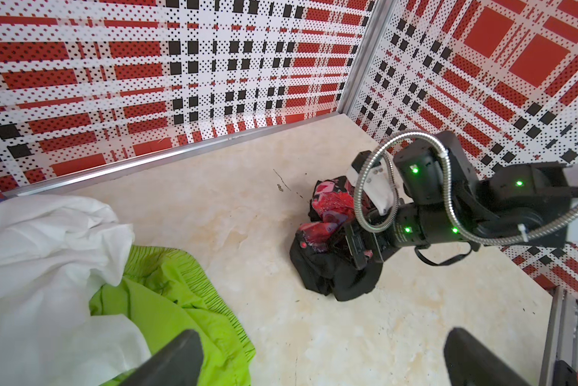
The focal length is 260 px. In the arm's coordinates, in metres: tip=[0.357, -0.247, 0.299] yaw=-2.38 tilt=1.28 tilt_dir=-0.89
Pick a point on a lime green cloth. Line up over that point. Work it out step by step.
Lime green cloth: pixel (174, 308)
Going straight down, the gripper lands: below the picture
Error right in the picture: about -0.113 m
Error up in the picture: about 0.096 m
Picture right, in the arm's axes = (cos(yaw), sin(yaw)) = (cos(-2.38), sin(-2.38)) = (-0.724, -0.690)
Picture up, in the arm's axes = (-sin(yaw), cos(yaw)) = (0.690, -0.724)
Move = error right * picture right + error up * picture up = -0.113 * (-0.724, -0.690) + 0.096 * (0.690, -0.724) = (0.148, 0.008) m
Target = tip + move = (0.357, -0.247) + (0.148, 0.008) = (0.505, -0.239) m
Length of the move = sqrt(0.148^2 + 0.008^2) = 0.148 m
Lined up before moving (within 0.02 m)? 0.148 >= 0.02, so no
